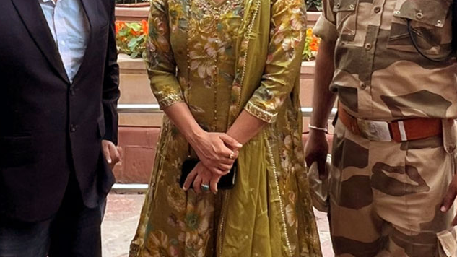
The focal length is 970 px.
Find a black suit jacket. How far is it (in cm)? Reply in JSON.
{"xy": [27, 97], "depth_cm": 242.3}
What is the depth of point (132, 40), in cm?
309.7
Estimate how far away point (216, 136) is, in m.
2.466
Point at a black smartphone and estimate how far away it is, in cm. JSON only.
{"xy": [222, 183], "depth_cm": 247.1}
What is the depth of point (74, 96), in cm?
244.3
